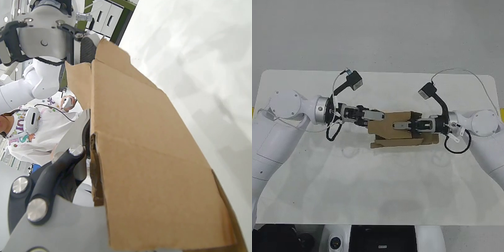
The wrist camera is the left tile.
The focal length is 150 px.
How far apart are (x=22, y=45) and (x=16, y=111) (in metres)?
0.839

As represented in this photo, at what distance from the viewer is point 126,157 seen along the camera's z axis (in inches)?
2.65

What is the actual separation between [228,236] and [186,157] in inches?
1.66

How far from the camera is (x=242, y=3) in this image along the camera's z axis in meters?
0.187

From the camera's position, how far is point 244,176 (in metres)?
0.178

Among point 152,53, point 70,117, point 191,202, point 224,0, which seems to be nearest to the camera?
point 191,202

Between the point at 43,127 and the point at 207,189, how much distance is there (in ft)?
3.002

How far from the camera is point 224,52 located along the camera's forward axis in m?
0.208

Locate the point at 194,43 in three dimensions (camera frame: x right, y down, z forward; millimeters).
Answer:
(119, -143, 253)

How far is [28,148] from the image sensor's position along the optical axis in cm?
79.0

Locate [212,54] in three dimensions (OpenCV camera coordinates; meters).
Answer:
(0.130, -0.107, 0.224)

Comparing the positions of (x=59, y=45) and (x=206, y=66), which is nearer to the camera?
(x=59, y=45)

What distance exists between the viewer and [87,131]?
98mm

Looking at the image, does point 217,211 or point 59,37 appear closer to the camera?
point 217,211

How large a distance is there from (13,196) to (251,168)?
0.703 feet

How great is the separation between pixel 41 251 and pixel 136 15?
23.41 inches

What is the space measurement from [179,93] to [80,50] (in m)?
0.194

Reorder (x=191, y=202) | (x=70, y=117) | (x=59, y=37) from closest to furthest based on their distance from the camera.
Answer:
(x=191, y=202)
(x=59, y=37)
(x=70, y=117)

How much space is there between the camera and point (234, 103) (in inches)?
7.67

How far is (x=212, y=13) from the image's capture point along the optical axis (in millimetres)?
225

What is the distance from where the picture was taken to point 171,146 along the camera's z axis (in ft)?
0.294

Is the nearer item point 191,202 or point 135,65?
point 191,202

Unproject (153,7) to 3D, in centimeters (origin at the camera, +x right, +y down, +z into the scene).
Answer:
(8.0, -32.5, 37.3)
